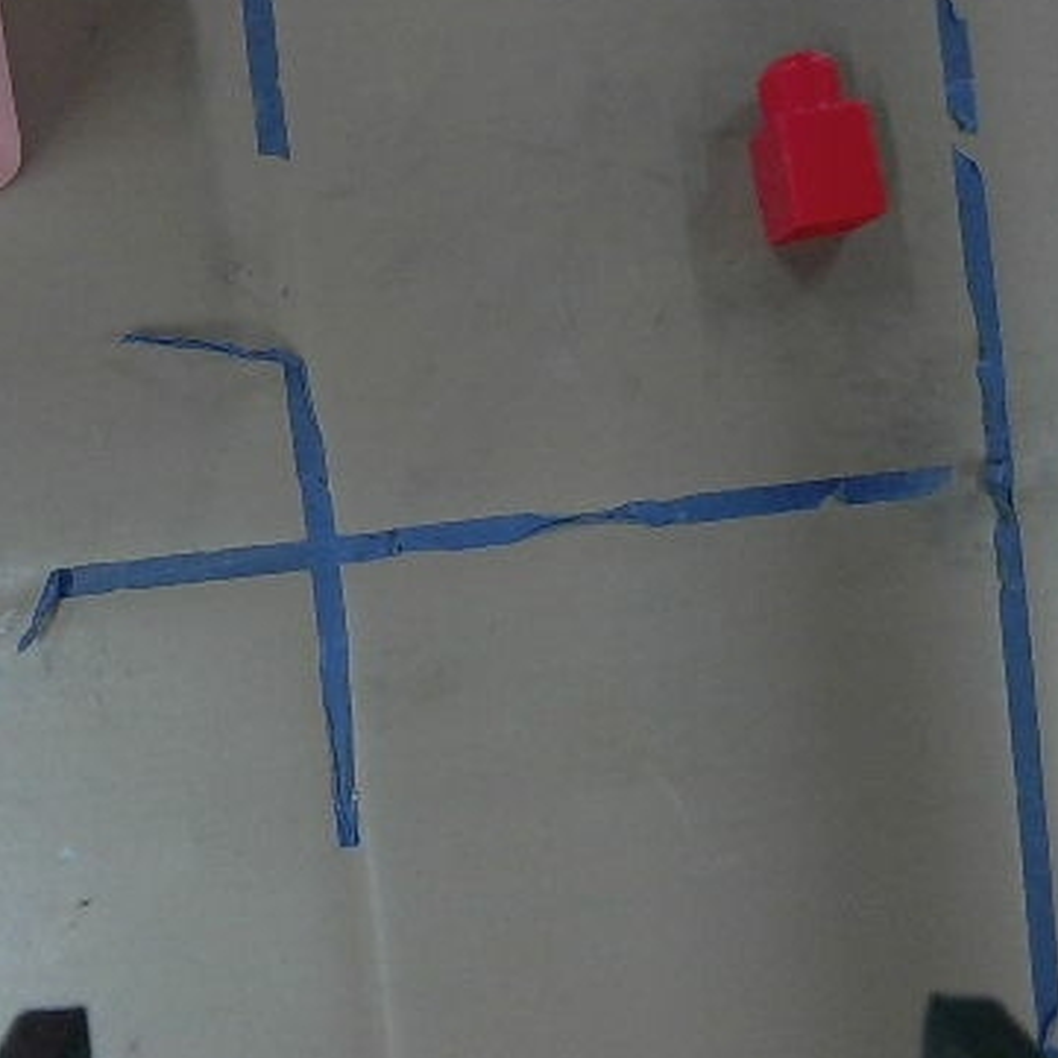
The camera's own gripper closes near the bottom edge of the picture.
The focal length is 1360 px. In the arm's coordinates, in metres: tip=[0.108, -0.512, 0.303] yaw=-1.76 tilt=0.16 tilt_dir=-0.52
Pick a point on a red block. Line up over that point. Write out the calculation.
Red block: at (819, 148)
Where the gripper would land: (393, 743)
Gap right in the picture: about 0.139 m
Gap up in the picture: about 0.192 m
Picture right, in the arm's axes = (cos(yaw), sin(yaw)) = (cos(-1.76), sin(-1.76)) = (-0.188, -0.982)
Picture up, in the arm's axes = (-sin(yaw), cos(yaw)) = (0.982, -0.188)
Move = gap right * picture right + gap up * picture up = 0.139 * (-0.188, -0.982) + 0.192 * (0.982, -0.188) = (0.162, -0.173) m
New position = tip + move = (0.108, -0.512) + (0.162, -0.173) = (0.270, -0.685) m
Distance to move = sqrt(0.162^2 + (-0.173)^2) = 0.237 m
Lined up to begin with (within 0.02 m)? 0.237 >= 0.02, so no
